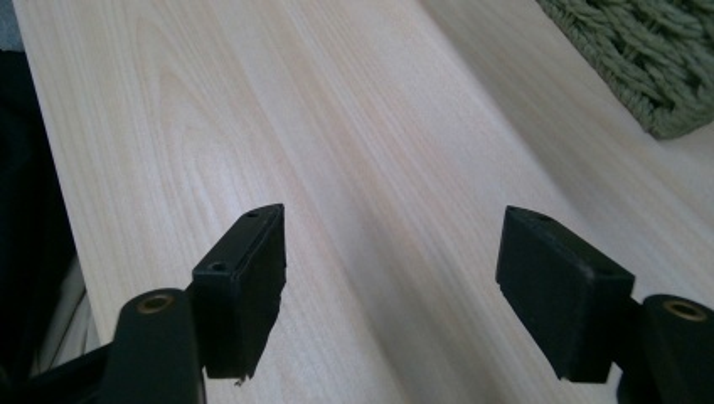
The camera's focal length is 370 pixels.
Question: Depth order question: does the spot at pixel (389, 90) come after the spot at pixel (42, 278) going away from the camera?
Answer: nope

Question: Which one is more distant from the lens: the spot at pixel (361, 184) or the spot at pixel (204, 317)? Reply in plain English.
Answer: Farther: the spot at pixel (361, 184)

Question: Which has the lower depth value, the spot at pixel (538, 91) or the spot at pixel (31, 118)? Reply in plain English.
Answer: the spot at pixel (538, 91)

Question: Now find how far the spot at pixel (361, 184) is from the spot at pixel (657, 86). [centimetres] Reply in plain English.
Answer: Roughly 11.2 centimetres.

